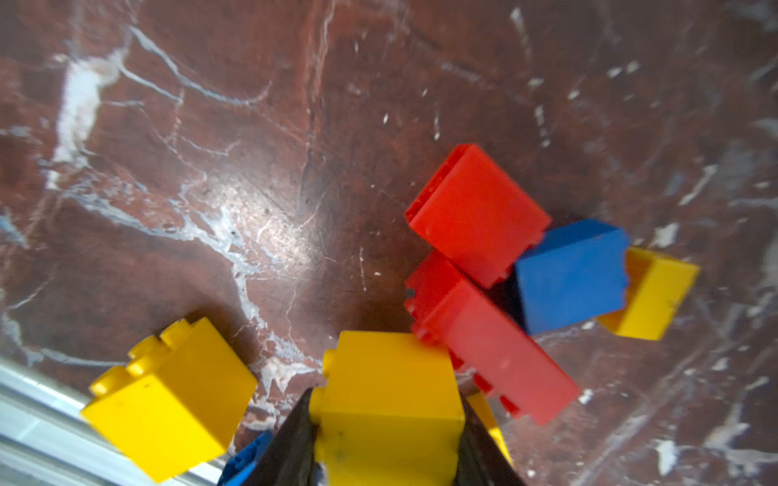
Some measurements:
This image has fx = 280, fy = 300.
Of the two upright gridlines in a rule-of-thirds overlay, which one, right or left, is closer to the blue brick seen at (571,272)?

right

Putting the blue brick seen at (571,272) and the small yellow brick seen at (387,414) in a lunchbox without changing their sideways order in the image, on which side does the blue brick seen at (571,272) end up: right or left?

right

